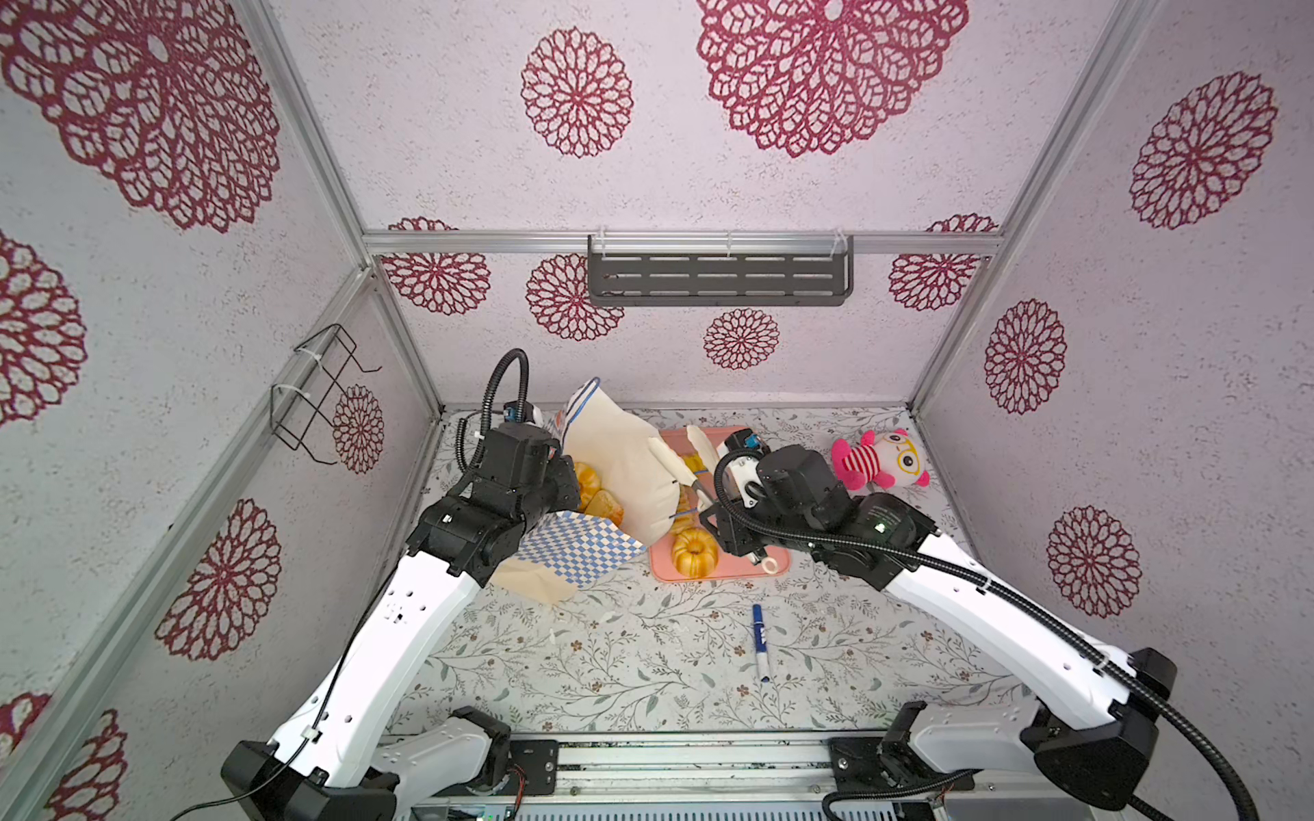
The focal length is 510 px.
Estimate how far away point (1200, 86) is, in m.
0.631
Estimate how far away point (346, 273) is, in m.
0.938
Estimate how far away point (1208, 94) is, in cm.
62.5
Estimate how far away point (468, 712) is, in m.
0.674
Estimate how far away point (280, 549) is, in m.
0.773
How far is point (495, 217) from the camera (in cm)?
93.0
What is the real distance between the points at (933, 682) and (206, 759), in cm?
103.6
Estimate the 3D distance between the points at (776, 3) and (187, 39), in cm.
74.5
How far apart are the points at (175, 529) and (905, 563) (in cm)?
79.0
